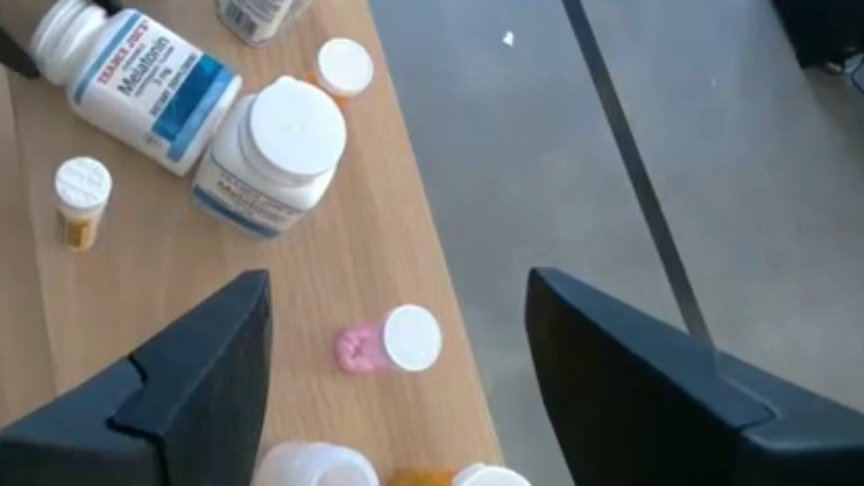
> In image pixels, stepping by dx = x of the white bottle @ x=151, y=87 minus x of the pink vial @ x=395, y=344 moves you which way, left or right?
left
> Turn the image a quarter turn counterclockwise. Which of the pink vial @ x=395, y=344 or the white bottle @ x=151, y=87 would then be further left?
the white bottle
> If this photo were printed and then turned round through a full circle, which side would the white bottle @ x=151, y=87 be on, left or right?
left
